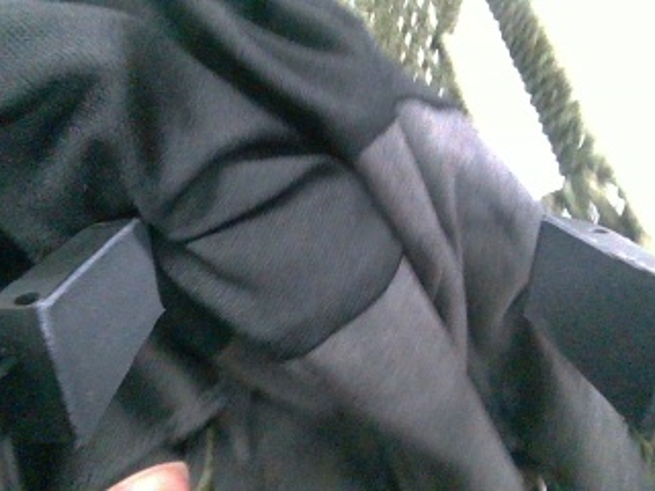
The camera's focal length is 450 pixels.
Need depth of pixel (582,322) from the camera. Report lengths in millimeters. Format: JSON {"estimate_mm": 84}
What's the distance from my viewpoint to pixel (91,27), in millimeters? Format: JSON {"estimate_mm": 76}
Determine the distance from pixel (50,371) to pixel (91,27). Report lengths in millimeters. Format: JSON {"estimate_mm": 58}
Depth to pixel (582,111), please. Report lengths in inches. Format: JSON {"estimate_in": 4.7}
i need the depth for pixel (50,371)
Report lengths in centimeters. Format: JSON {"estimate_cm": 6.2}
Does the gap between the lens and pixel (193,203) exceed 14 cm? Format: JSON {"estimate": false}
